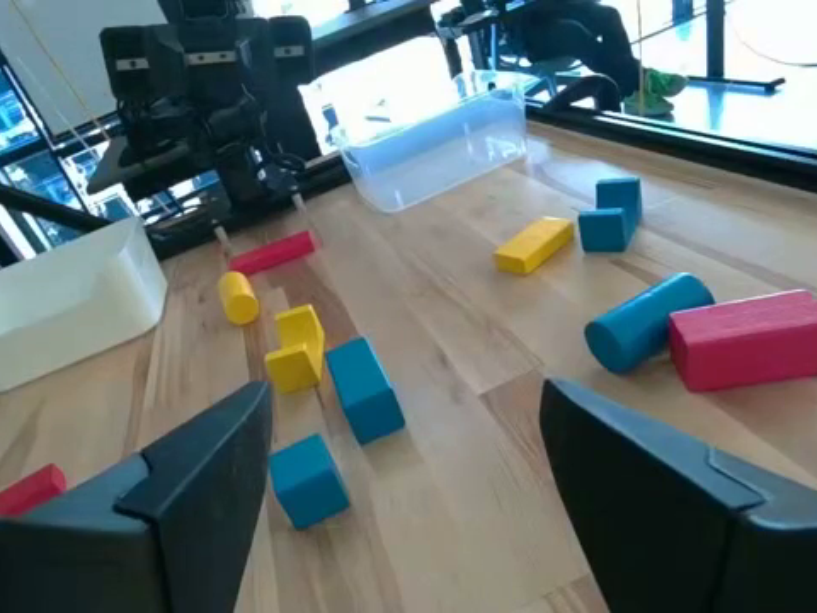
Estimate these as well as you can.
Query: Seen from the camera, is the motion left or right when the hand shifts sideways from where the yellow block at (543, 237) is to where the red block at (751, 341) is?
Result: right
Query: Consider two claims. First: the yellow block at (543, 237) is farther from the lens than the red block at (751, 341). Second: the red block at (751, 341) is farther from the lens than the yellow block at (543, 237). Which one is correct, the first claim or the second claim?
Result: the first claim
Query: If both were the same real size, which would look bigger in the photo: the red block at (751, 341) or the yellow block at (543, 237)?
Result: the red block
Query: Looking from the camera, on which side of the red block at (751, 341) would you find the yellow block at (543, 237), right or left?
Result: left
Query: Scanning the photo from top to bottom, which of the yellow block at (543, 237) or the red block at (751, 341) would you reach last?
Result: the red block
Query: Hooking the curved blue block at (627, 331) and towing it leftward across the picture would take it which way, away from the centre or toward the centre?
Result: toward the centre
